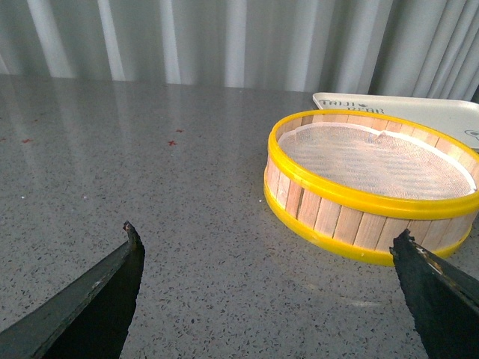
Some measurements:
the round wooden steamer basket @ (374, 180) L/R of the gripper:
right
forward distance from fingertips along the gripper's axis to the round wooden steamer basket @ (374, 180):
20.8 cm
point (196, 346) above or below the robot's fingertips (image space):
below
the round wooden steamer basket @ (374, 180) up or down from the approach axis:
down
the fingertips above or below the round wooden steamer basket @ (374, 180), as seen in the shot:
below
